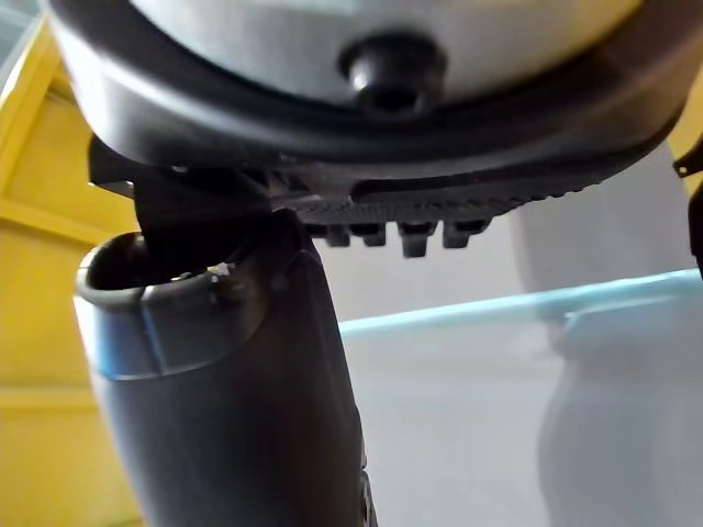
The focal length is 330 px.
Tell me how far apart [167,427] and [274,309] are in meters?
0.030

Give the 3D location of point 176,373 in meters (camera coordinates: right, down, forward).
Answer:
(-0.033, 0.019, 0.060)

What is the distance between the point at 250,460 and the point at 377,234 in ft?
0.213

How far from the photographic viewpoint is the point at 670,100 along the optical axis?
0.056 meters

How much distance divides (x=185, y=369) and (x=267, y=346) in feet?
0.048

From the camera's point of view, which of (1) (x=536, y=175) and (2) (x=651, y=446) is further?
(2) (x=651, y=446)

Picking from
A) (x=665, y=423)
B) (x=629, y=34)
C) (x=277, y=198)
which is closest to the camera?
(x=629, y=34)

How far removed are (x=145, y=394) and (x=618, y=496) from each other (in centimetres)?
24.5

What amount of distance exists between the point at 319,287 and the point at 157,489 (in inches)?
2.02

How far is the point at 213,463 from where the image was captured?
6.5 cm

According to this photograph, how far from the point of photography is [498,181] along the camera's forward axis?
2.69 inches

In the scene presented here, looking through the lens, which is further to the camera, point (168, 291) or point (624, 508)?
point (624, 508)

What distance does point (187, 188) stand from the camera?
6.7 cm

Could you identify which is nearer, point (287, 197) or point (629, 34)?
point (629, 34)

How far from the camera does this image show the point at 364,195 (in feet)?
0.236

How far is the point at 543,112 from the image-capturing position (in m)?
0.054

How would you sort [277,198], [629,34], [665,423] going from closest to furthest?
1. [629,34]
2. [277,198]
3. [665,423]

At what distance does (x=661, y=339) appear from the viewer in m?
0.184

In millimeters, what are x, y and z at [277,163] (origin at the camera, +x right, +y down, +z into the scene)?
(-15, -19, 60)

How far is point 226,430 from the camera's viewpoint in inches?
2.51

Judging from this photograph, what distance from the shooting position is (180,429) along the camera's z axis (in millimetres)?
63

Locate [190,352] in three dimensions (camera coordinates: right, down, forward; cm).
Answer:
(-3.0, 1.5, 6.0)
